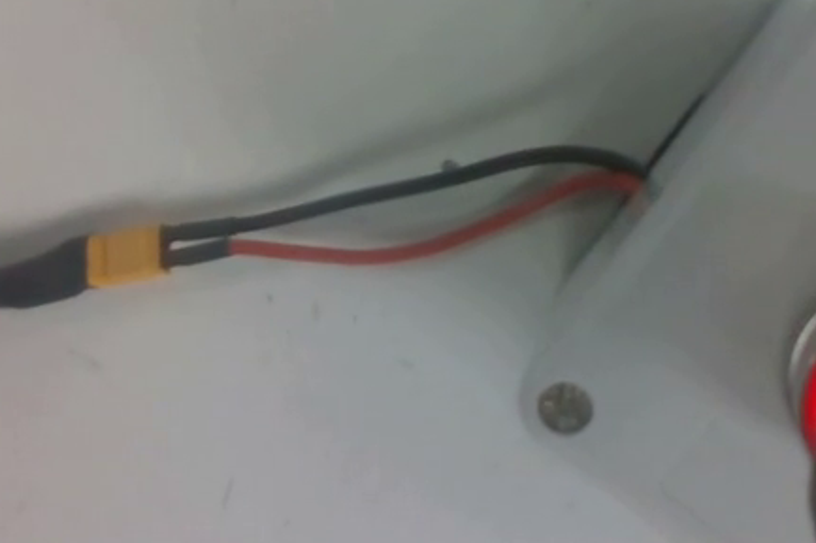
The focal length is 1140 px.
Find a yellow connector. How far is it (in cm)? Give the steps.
Location: (127, 259)
Edge pixels: (87, 263), (160, 250)
Size in the image = √((160 - 87)² + (263 - 250)²) = 74 px
Physical size ≈ 1.5 cm
Distance = focal length × physical size / size in the image = 1140 × 1.5 / 74 = 23.1 cm
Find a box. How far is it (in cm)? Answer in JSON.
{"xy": [711, 244], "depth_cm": 14.5}
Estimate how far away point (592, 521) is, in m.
0.226
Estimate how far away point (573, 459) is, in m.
0.154
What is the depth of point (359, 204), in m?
0.223
